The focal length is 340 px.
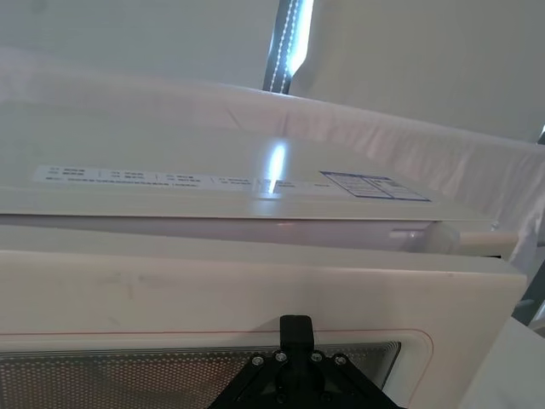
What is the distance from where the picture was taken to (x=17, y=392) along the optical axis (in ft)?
0.518

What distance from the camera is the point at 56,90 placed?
0.390 m

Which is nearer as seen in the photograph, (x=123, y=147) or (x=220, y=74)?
(x=123, y=147)

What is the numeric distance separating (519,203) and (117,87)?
110.8cm

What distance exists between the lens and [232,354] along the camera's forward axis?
6.77 inches

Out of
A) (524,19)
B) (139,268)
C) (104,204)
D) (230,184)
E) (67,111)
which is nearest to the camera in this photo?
(139,268)

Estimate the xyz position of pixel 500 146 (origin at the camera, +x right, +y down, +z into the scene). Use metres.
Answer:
(0.575, -0.147, 0.855)

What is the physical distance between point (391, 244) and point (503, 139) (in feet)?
2.688

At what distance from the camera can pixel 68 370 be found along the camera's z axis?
0.159 metres

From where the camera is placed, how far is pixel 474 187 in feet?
2.851

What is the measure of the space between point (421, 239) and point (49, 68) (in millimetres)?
434

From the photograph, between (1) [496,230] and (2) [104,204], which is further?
(1) [496,230]

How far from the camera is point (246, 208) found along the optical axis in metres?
0.208

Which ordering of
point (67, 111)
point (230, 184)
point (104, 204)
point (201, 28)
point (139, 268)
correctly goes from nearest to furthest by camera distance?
point (139, 268)
point (104, 204)
point (230, 184)
point (67, 111)
point (201, 28)

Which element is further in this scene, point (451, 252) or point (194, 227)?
point (451, 252)

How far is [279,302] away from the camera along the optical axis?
0.551ft

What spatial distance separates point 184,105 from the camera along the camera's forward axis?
463 mm

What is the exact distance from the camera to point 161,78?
1.450ft

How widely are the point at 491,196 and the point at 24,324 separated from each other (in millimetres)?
1053

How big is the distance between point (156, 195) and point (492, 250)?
0.268 m

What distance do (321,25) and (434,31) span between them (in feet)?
1.118

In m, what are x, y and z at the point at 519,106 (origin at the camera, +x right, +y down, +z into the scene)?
(0.830, -0.335, 1.138)

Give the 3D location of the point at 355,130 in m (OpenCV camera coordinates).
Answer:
(0.147, -0.135, 0.619)
